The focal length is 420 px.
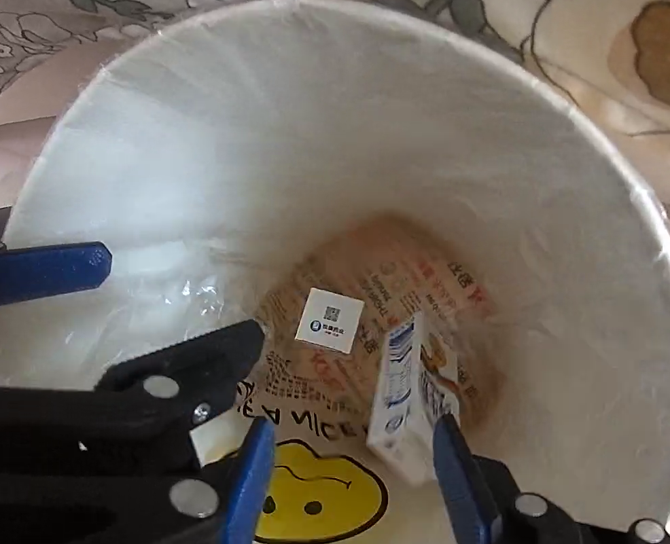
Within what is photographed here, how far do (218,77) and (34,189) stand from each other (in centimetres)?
8.4

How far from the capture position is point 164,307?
0.21 metres

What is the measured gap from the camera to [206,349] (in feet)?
0.32

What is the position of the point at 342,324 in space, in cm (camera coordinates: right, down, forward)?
(0.6, 3.9, 30.5)

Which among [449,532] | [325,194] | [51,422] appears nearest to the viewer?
[51,422]

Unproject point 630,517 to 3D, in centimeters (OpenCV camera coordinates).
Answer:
(8.0, 6.3, 7.6)

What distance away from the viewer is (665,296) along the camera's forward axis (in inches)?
2.85

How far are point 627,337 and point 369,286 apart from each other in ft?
0.91

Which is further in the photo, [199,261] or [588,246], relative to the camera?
[199,261]

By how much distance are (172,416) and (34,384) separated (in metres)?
0.13

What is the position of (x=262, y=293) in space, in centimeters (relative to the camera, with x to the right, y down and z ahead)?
(-5.5, 1.5, 31.5)

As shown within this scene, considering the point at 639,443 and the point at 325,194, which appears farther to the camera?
the point at 325,194

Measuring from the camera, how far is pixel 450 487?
89 mm

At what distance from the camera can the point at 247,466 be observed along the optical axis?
0.08 metres

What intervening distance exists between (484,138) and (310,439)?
23.2 cm

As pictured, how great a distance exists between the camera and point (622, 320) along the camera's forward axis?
92mm

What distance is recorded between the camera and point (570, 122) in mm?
79

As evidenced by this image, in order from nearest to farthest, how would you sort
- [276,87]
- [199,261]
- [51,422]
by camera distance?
[51,422], [276,87], [199,261]

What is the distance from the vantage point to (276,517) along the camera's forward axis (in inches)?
8.02

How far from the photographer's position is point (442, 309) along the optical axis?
343 millimetres

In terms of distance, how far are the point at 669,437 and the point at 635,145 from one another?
2.92 inches

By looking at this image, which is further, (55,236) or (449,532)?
(449,532)

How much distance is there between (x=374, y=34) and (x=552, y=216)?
0.07 metres
